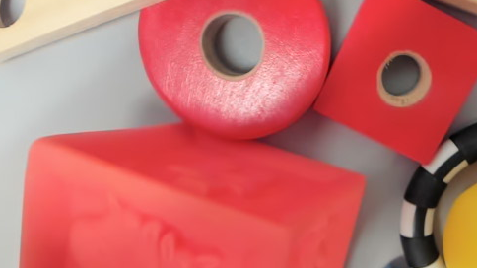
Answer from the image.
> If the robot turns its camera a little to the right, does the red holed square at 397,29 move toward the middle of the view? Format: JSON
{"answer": "yes"}
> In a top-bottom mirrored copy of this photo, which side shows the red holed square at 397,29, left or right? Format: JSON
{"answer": "right"}
